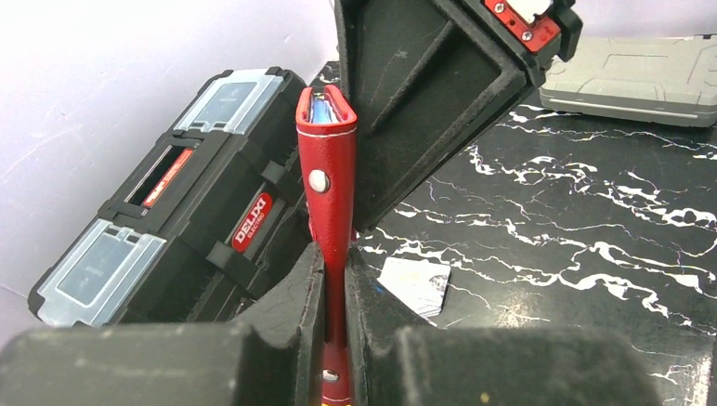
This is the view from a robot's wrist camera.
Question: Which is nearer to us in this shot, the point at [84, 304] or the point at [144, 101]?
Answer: The point at [84, 304].

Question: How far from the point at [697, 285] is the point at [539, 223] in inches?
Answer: 6.2 inches.

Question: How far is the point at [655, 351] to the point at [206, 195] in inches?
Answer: 18.4 inches.

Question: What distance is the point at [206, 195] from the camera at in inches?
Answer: 16.9 inches.

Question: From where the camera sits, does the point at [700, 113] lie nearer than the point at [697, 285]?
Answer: No.

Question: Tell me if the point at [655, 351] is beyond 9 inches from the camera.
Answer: Yes.

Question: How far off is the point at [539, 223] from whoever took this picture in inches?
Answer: 19.7 inches.

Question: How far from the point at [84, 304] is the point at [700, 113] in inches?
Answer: 28.0 inches.

